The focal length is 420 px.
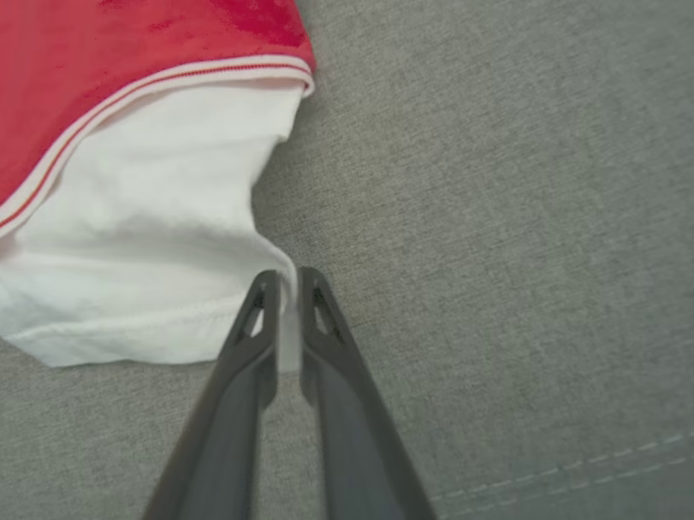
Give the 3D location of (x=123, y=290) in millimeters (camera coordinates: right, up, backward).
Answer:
(-76, -11, -134)

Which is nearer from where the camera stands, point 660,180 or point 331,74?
point 660,180

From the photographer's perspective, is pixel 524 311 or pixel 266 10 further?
pixel 266 10

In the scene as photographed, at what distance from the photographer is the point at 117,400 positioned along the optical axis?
138 mm

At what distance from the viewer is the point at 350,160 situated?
0.477 ft

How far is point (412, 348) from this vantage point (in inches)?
5.08

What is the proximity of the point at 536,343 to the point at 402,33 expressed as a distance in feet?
0.375

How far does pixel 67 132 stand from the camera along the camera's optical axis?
0.142m

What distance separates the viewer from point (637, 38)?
0.143 meters

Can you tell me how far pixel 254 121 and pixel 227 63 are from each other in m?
0.025

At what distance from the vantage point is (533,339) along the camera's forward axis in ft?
0.411

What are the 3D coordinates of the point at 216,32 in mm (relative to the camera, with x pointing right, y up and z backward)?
(-51, 91, -158)

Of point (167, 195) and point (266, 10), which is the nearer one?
point (167, 195)

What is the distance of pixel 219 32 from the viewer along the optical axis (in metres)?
0.158

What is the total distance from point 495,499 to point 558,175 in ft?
0.306

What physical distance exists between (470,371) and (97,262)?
0.125 meters

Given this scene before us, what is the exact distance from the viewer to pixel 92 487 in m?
0.134

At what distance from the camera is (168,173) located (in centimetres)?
13.1

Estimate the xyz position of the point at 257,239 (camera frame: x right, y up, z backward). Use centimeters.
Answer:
(-2.6, 0.6, -12.2)

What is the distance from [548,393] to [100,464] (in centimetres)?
14.3

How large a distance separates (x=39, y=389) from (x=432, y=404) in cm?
14.0
